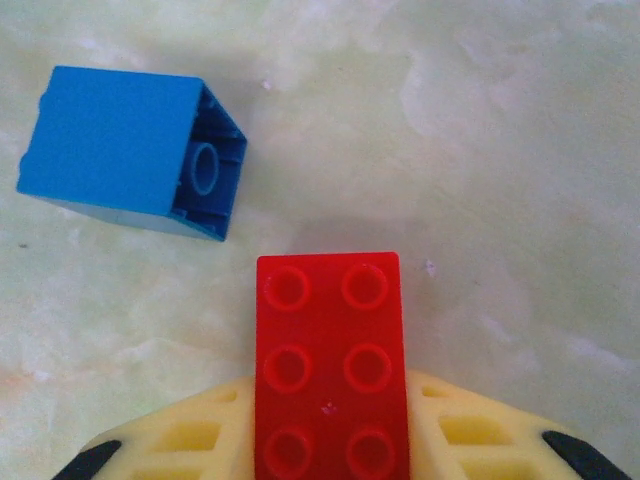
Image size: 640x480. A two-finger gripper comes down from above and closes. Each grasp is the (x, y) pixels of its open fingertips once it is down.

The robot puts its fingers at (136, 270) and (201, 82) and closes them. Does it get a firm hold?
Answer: Yes

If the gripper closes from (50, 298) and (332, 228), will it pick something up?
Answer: No

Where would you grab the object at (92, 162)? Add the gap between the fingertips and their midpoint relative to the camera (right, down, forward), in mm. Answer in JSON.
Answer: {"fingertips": [[145, 304], [201, 55]], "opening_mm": 73, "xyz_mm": [-41, -19, 108]}

